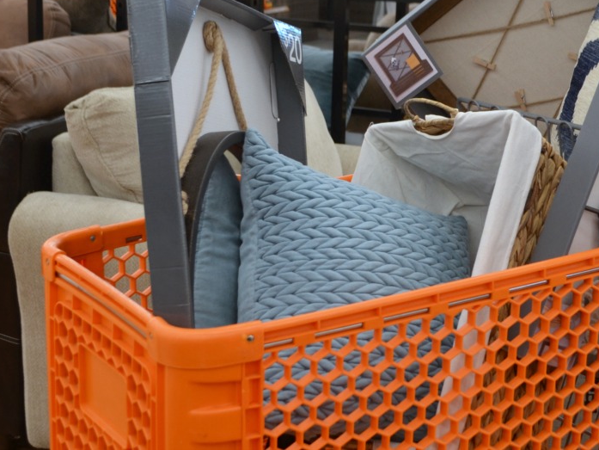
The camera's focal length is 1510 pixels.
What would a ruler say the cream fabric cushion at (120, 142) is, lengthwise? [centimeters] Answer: ~55 cm.
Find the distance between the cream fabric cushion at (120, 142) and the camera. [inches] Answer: ~122 in.
